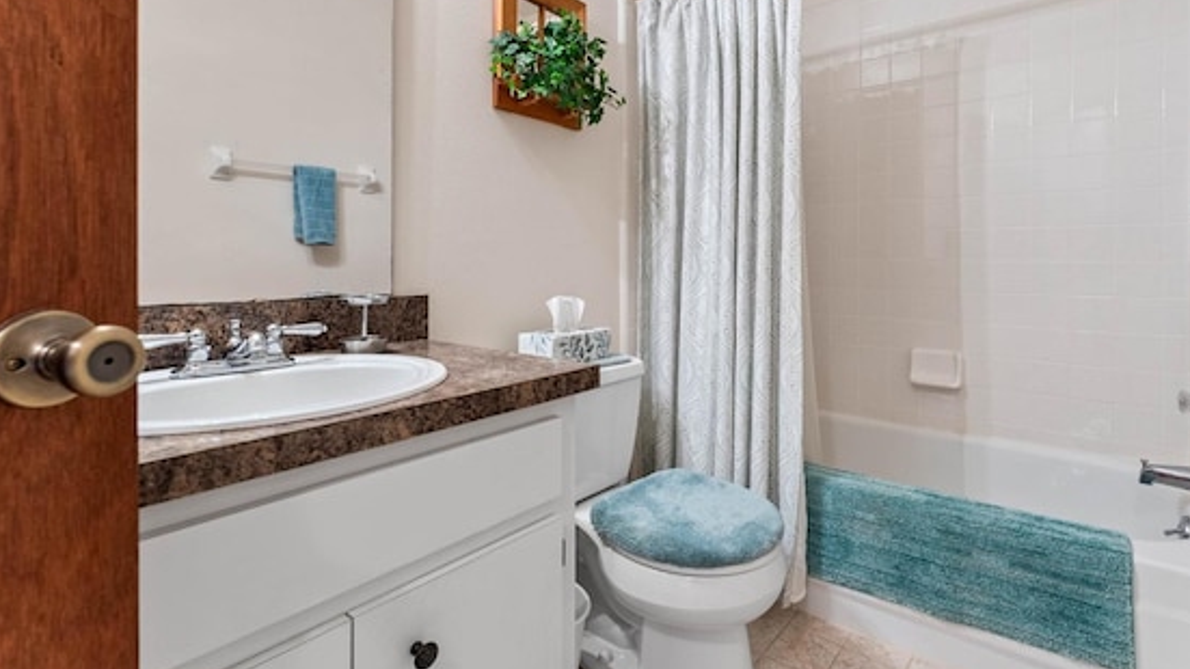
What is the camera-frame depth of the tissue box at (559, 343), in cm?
151.0
